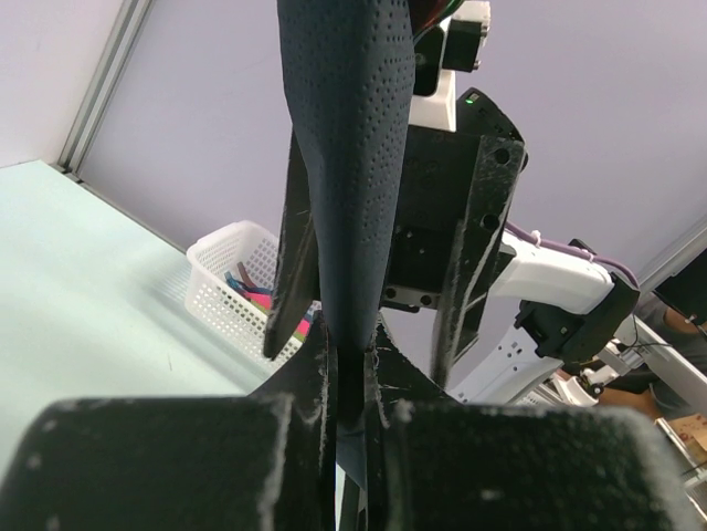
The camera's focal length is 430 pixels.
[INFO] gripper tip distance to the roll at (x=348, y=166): 0.076 meters
